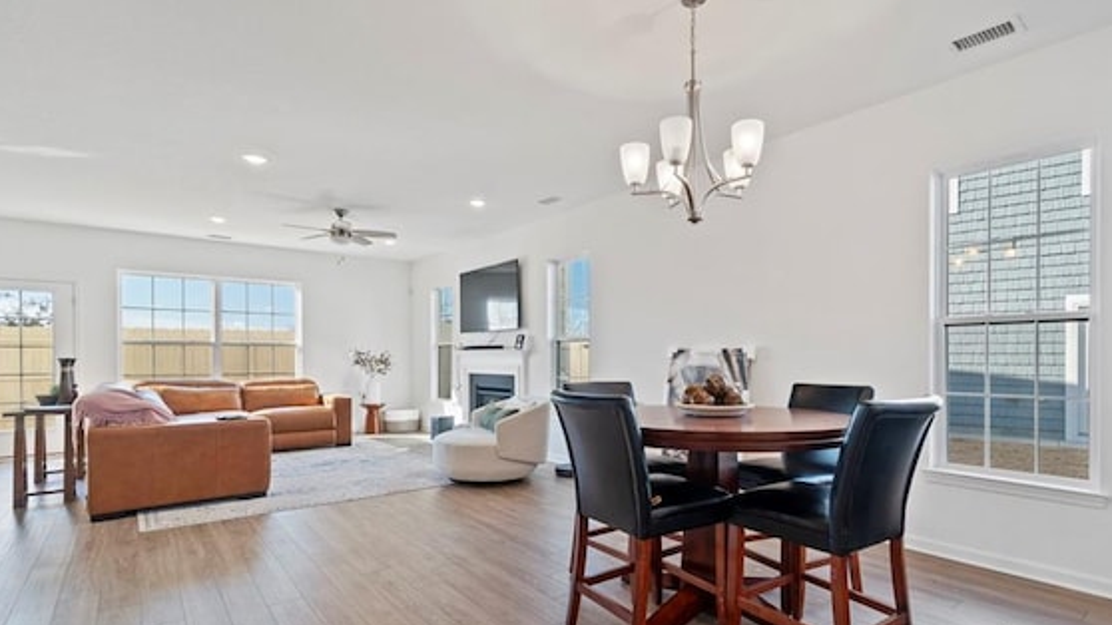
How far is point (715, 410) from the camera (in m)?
2.54
